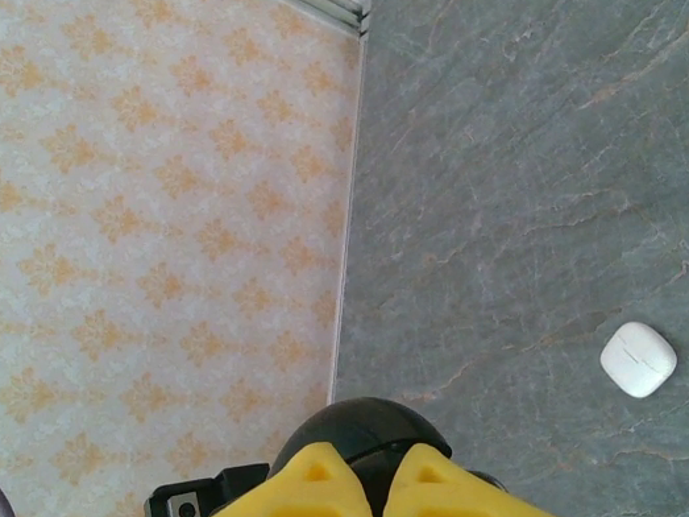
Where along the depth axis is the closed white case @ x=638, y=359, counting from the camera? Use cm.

Around 35.0 cm.

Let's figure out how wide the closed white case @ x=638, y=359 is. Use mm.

I'd say 45 mm.

